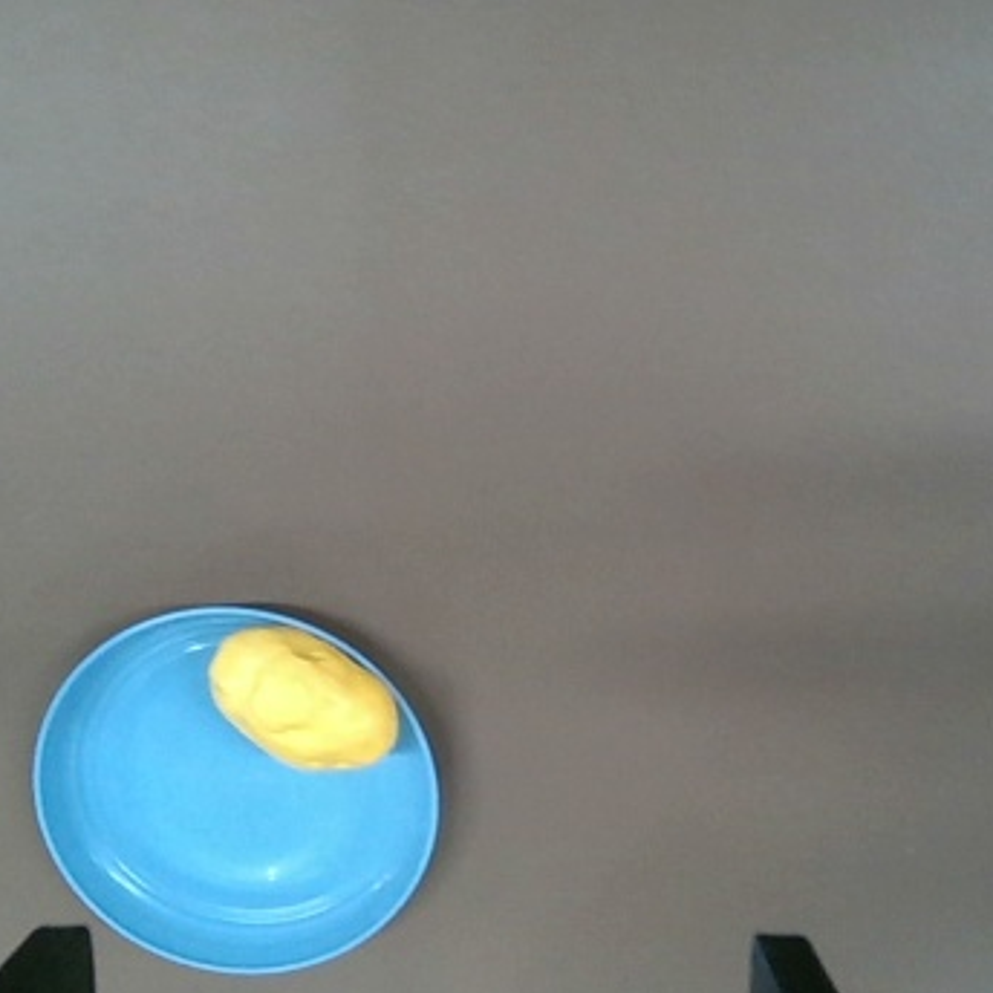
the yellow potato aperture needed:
5.4 cm
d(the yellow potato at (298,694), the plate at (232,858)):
13.1 cm
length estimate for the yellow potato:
8.7 cm
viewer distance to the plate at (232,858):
57.3 cm
